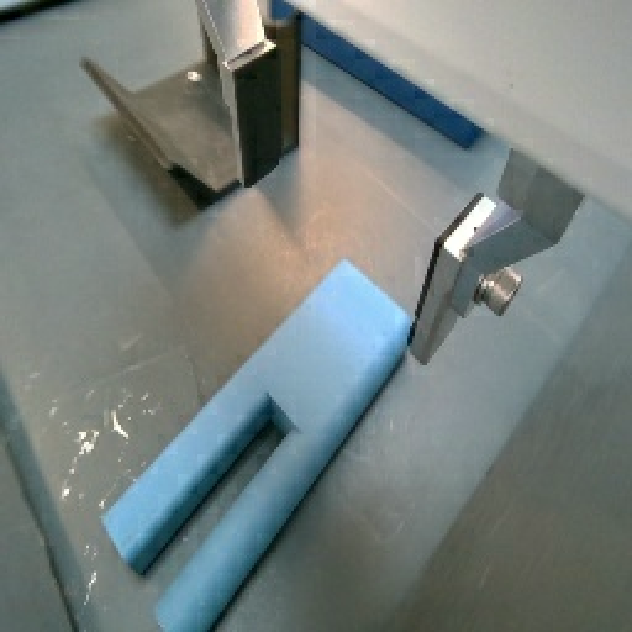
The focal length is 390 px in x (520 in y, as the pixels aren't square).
[request] How far does the camera sit from point <75, 240> in cm? A rough figure will do. Return JSON.
[reply] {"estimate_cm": 24}
[request] How far into the scene is point <583, 460>, counting from the camera in cm? A rough figure will do. Return JSON.
[reply] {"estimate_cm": 15}
[request] How far back from the lens is point <415, 406> in cm? A rough figure will do. Return JSON.
[reply] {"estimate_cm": 20}
[request] Which is farther out, point <87, 536> or point <438, 85>? Return JSON.
[reply] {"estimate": "point <87, 536>"}
[request] Can you tell how far point <408, 544> is from the camera in cm? A rough figure will do. Return JSON.
[reply] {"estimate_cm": 17}
[request] How far is point <144, 556> from me, looking through this camera in cm? A rough figure will do. Return JSON.
[reply] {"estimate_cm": 15}
